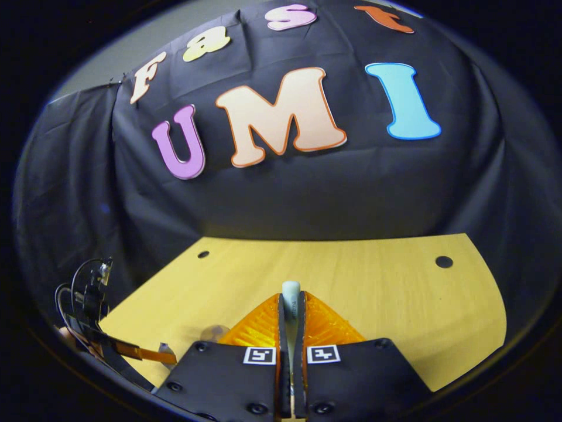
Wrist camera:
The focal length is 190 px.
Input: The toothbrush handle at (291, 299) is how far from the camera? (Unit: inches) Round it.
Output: Somewhere near 5 in.
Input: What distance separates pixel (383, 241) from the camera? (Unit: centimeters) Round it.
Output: 53 cm or so.
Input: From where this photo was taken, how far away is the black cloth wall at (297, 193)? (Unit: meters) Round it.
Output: Close to 0.59 m.
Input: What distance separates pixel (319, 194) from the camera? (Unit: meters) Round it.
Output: 0.56 m, roughly.
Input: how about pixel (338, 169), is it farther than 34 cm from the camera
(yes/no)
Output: Yes
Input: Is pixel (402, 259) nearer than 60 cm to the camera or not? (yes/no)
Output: Yes
